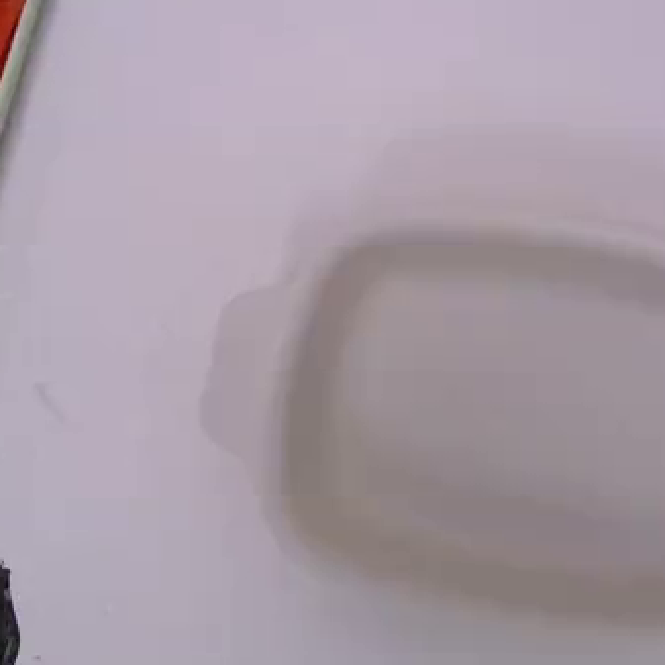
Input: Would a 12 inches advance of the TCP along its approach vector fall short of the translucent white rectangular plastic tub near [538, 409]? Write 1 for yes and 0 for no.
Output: 0
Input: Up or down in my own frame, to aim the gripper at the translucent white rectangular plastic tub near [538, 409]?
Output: down
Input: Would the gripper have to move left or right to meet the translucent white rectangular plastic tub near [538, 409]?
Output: right
